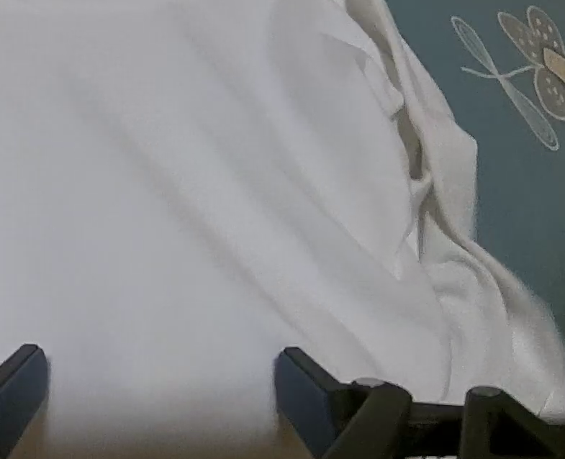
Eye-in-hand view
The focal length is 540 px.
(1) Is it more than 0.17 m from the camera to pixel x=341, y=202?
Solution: Yes.
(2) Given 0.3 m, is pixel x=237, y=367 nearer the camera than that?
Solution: Yes.
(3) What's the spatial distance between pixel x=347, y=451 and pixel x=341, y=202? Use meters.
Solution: 0.166 m.
